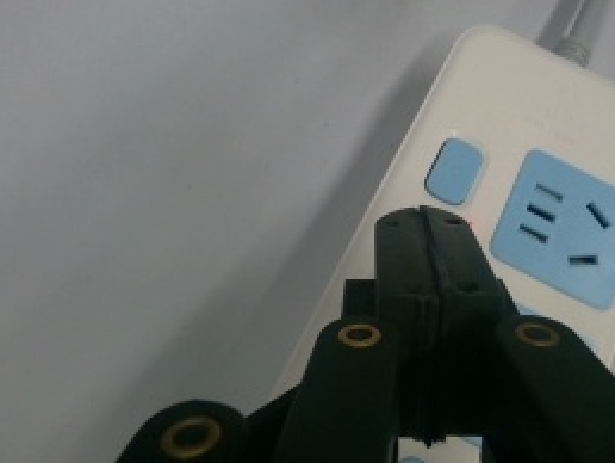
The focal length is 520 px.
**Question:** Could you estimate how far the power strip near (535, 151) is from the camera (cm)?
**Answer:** 14.1 centimetres

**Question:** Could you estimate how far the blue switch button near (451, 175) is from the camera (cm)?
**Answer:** 13.7 centimetres

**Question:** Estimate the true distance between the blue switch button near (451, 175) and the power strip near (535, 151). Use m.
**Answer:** 0.025 metres

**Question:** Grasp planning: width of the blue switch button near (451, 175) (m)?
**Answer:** 0.011 metres

